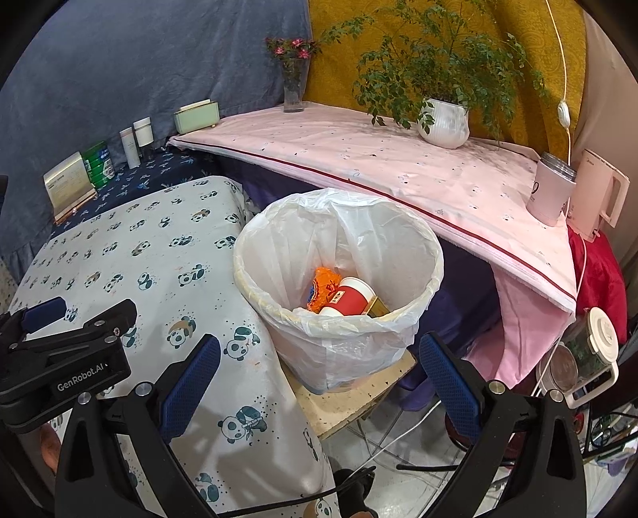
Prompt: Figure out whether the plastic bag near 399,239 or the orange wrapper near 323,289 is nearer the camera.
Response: I'd say the plastic bag.

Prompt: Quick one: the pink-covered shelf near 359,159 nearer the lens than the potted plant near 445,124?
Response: Yes.

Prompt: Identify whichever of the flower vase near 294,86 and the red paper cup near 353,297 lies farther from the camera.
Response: I'd go with the flower vase.

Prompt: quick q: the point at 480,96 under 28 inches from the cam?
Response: Yes.

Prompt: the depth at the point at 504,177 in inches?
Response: Around 17.7 inches.

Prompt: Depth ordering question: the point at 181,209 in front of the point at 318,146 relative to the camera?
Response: Yes.

